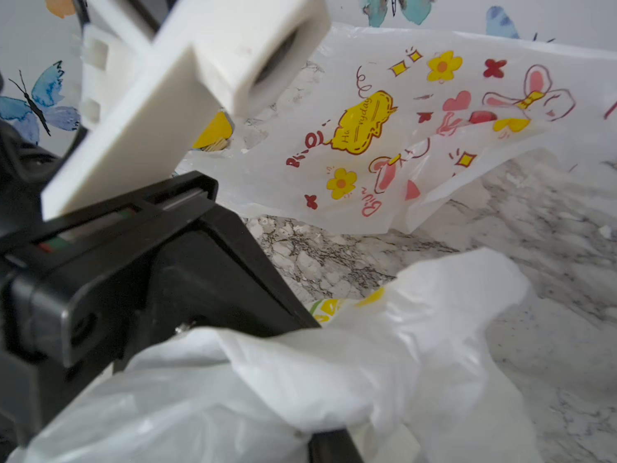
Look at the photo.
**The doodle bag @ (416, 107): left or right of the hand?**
right

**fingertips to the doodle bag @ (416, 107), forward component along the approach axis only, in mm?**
265 mm

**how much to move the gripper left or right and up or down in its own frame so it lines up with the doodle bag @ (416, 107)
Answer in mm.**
right: 155 mm, up: 79 mm

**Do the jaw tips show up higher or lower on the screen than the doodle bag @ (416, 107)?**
lower

